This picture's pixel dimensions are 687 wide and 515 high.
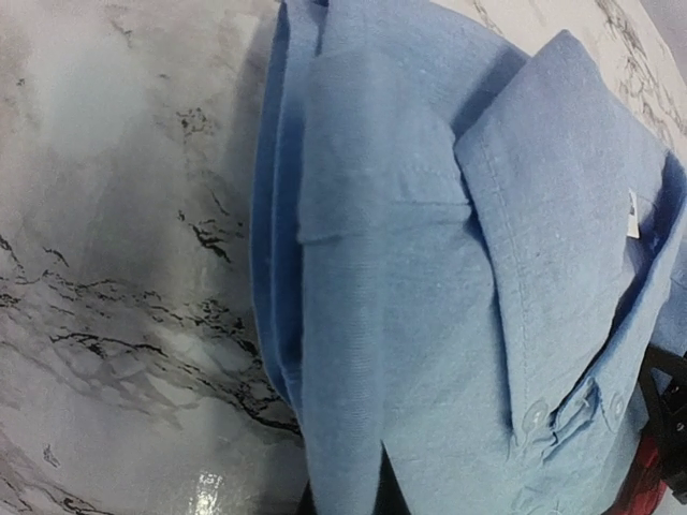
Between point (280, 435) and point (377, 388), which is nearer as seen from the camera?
point (377, 388)

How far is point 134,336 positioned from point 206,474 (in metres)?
0.046

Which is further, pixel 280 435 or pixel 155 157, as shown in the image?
pixel 280 435

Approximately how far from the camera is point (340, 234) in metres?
0.063

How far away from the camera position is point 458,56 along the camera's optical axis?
93mm

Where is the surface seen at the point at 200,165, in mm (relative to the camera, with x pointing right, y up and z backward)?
(-35, 23, -79)

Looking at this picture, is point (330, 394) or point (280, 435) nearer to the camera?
point (330, 394)

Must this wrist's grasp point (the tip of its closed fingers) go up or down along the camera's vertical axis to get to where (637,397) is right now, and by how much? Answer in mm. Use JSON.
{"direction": "down", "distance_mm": 34}

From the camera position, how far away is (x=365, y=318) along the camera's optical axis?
64 millimetres

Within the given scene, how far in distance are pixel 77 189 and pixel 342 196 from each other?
0.063 meters

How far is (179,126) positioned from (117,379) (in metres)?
0.064

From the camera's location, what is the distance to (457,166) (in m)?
0.085

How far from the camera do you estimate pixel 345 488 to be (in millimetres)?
64

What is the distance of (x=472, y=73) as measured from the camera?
0.095 meters

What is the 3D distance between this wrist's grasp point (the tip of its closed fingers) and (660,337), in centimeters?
21.4

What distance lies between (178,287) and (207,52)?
2.31 inches

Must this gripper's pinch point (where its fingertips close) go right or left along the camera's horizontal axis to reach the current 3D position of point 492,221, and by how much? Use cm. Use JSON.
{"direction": "right", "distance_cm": 3.6}

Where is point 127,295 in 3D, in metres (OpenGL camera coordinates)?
(-0.053, -0.007, -0.075)

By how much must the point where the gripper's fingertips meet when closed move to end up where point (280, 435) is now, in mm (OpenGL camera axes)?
(-21, 4, -3)

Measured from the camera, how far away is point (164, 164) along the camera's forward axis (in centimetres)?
7.5

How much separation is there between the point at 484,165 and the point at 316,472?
82 mm

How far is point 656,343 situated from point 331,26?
0.815ft

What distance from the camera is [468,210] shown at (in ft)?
0.289

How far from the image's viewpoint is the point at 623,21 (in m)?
0.161

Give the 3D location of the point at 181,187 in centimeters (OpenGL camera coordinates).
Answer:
(-4.0, 1.8, -7.8)
